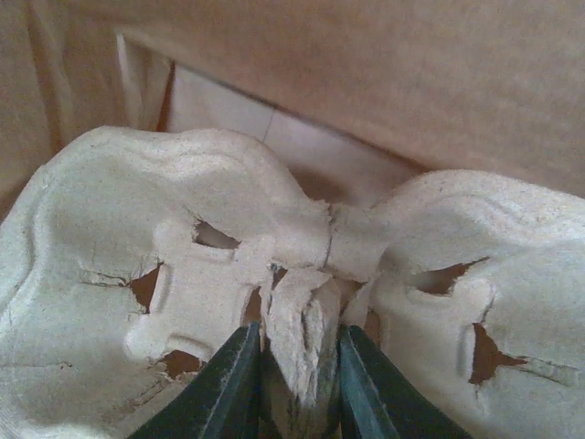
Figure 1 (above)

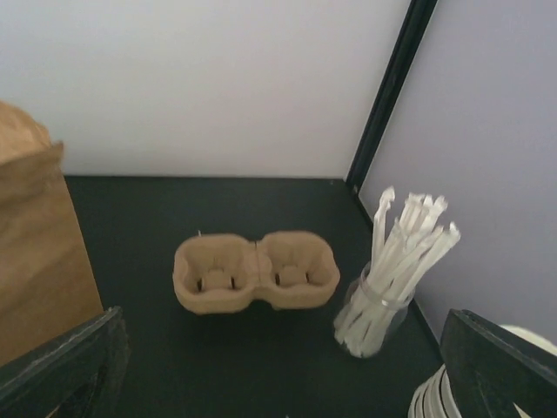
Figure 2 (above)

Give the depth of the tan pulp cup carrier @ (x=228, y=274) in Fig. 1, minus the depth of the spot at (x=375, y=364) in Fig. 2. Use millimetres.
-318 mm.

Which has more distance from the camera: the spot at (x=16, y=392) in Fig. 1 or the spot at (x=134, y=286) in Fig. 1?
The spot at (x=134, y=286) in Fig. 1.

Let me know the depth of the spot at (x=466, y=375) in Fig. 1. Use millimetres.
116 mm.

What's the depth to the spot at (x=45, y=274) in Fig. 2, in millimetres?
255 mm.

